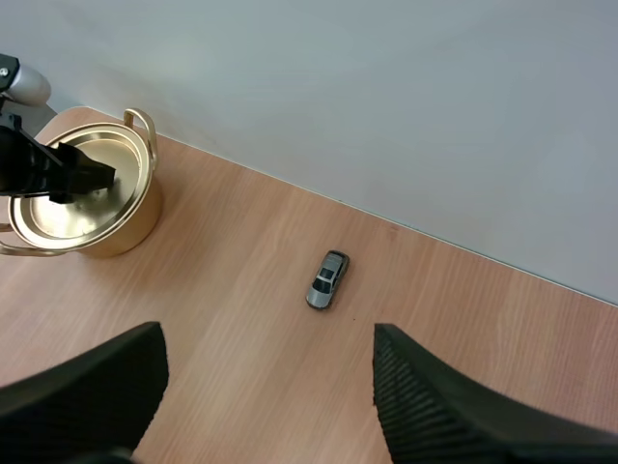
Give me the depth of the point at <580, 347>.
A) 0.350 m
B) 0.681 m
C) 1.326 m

A

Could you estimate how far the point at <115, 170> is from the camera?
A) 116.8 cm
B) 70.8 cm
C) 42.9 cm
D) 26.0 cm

C

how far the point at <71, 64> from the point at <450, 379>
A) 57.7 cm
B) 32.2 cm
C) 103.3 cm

A

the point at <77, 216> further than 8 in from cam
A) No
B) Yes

B

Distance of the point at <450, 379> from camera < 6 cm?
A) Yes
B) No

B

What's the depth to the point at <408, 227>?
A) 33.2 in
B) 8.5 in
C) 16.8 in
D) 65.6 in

C

